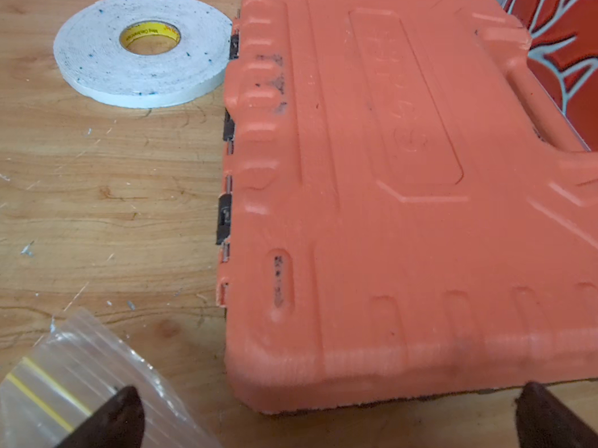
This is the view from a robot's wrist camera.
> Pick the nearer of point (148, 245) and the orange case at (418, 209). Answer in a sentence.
Of point (148, 245) and the orange case at (418, 209), the lower depth value goes to the orange case at (418, 209).
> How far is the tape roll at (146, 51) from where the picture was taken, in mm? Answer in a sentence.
The z-distance from the camera to the tape roll at (146, 51) is 288 mm.
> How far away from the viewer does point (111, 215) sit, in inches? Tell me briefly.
The camera is separated from point (111, 215) by 8.3 in.
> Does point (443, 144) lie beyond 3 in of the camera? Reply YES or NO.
YES
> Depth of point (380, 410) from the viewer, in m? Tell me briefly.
Point (380, 410) appears at a camera distance of 0.165 m.
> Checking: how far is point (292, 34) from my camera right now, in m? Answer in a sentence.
Relative to the camera, point (292, 34) sits at a depth of 0.213 m.
